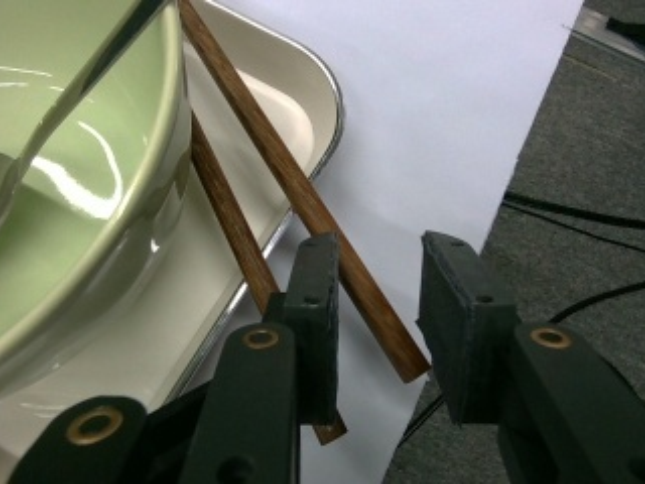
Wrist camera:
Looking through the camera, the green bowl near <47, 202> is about 12.3 centimeters away.
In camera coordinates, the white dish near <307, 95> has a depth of 14.3 centimeters.
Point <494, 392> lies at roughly 7.3 centimeters from the camera.
